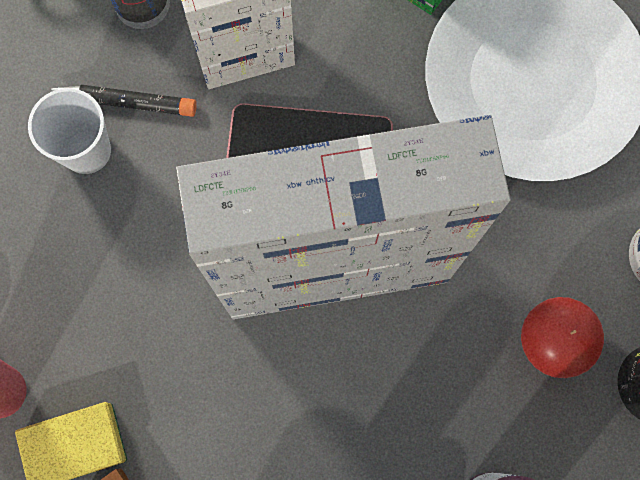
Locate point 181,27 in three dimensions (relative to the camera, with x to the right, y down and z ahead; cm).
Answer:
(-14.0, -21.5, 96.1)

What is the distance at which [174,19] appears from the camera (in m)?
0.96

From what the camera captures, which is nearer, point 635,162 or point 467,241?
point 467,241

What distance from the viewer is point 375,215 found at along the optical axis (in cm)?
60.1

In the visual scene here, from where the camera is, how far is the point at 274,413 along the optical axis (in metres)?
0.88

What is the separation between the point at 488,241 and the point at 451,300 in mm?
68

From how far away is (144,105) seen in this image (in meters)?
0.93

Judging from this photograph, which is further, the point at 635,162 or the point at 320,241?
the point at 635,162

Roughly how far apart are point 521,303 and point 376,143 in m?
0.35

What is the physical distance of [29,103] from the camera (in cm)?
94.3

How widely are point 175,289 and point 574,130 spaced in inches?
16.43

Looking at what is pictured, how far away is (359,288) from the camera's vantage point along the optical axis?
2.775 feet

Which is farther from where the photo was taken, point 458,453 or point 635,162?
point 635,162

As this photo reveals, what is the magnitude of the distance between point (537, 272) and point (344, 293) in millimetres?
192

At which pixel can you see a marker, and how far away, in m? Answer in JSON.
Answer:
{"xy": [139, 100], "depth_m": 0.926}

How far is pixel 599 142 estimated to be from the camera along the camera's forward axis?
0.92m

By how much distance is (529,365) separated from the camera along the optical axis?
887 millimetres

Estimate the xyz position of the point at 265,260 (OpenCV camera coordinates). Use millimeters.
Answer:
(-38, 14, 656)

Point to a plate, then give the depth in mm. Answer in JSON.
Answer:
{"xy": [540, 80], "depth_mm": 944}
